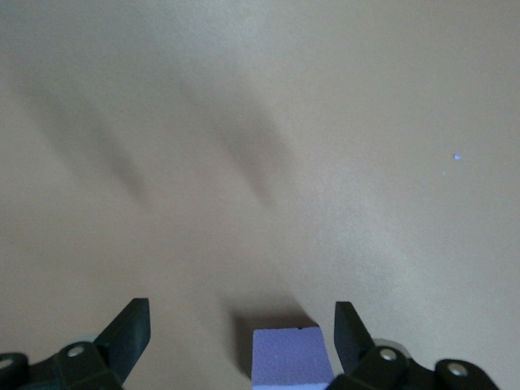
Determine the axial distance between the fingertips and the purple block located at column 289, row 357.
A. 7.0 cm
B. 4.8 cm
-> A
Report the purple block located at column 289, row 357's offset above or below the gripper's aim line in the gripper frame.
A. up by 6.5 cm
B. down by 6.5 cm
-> B
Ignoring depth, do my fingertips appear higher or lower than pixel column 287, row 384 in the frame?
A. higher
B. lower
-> A
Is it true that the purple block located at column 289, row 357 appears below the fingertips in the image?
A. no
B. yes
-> B
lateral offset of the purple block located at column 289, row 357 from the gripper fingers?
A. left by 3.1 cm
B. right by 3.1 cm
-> B
